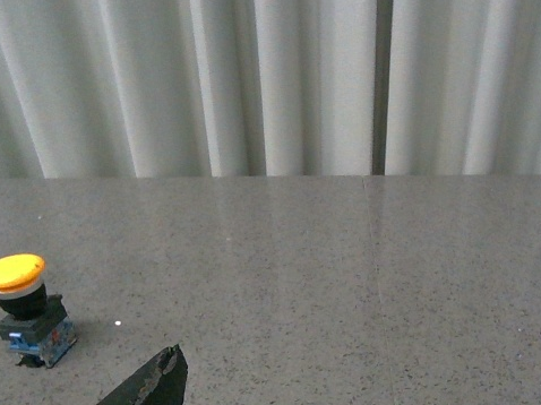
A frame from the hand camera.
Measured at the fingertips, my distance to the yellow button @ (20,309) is 11.4 inches.
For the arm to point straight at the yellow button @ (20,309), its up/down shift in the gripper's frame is 4.4 inches down.
